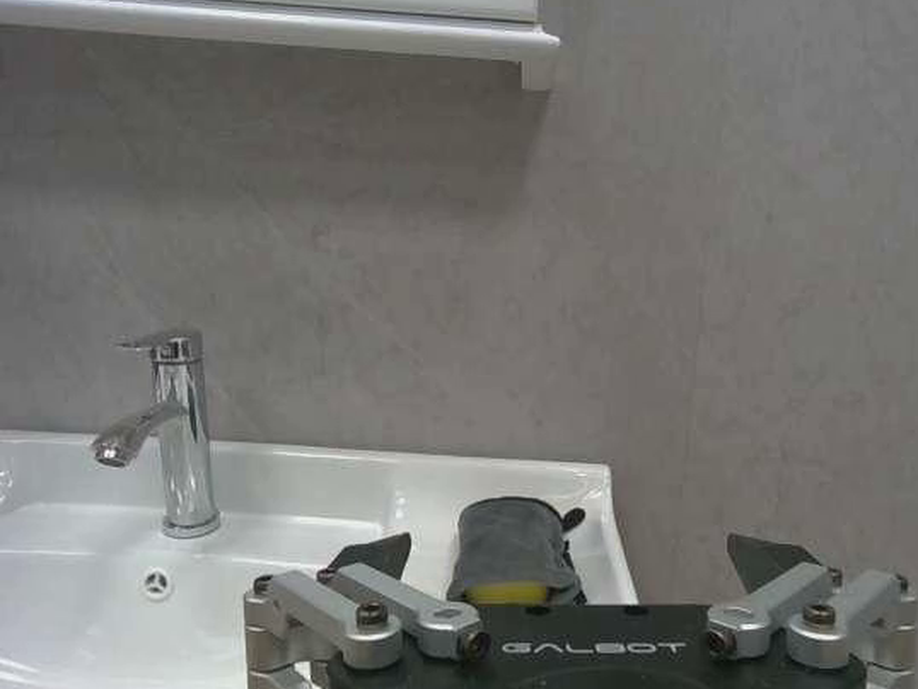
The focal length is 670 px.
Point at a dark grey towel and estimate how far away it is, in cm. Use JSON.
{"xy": [511, 546], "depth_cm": 53.8}
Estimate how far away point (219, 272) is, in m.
0.663
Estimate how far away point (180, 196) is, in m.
0.648
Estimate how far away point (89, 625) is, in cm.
58.3
